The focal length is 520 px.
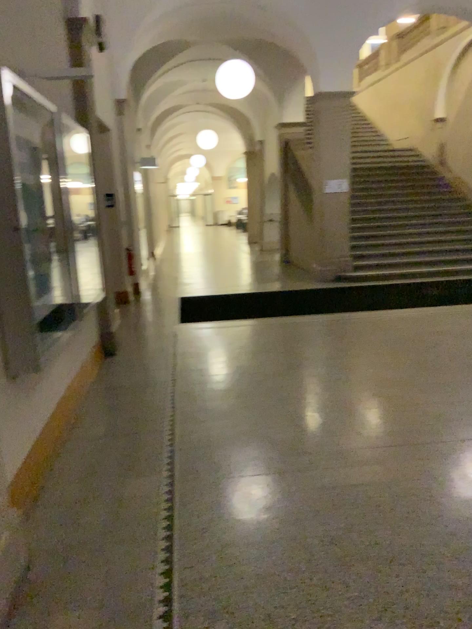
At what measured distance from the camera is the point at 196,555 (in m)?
2.32

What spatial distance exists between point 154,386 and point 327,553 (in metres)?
2.46

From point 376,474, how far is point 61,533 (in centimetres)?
168

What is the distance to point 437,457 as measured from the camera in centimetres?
310

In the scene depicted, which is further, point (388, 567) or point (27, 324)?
point (27, 324)

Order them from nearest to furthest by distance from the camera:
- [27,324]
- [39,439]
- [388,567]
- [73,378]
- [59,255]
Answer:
[388,567] → [27,324] → [39,439] → [59,255] → [73,378]

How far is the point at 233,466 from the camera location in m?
3.07

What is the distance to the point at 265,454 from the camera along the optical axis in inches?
126

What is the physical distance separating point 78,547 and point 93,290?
85.5 inches

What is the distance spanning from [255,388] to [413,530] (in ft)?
6.72

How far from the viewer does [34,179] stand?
2754 mm

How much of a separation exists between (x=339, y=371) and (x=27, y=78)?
131 inches

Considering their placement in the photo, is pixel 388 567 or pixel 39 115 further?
pixel 39 115

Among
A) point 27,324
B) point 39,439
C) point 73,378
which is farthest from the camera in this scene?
point 73,378

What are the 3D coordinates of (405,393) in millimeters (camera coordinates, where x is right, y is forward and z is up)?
(1337, 4109, -671)

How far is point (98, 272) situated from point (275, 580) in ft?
10.5

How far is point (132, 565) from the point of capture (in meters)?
2.27

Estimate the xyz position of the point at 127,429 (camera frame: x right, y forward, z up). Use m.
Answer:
(-0.74, 3.63, -0.85)

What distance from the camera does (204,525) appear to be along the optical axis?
2523 millimetres

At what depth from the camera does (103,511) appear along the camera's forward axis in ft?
8.79

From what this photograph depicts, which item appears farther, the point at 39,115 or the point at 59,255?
the point at 59,255

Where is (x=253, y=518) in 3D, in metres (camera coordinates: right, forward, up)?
(0.09, 2.56, -1.03)

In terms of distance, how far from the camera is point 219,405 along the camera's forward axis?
400 cm
